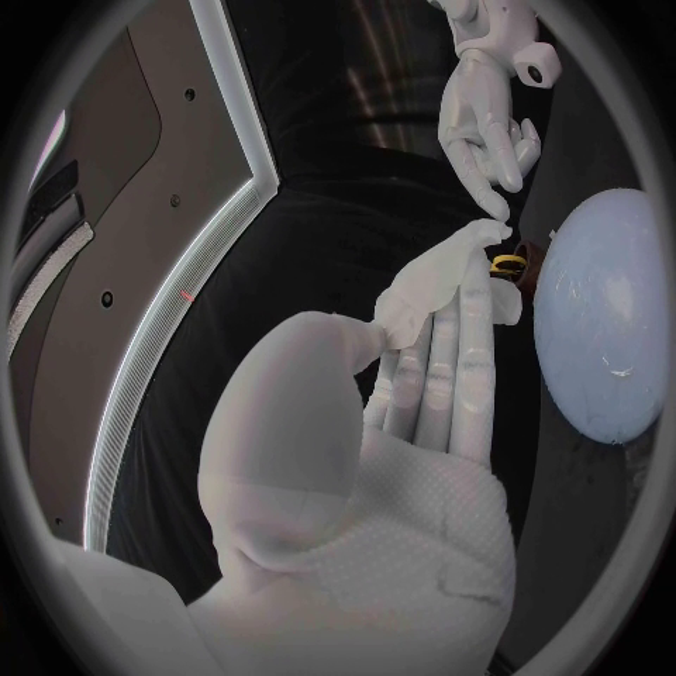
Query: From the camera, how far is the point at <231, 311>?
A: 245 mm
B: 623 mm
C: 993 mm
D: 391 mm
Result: C
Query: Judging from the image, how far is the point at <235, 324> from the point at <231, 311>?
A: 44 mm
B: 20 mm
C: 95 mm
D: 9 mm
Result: C
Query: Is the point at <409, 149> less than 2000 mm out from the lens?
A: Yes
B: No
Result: A
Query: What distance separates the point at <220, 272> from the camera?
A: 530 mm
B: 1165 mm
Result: B
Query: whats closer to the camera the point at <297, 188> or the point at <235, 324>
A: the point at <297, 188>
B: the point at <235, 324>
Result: B
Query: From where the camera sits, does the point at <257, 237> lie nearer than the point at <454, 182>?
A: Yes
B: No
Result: B
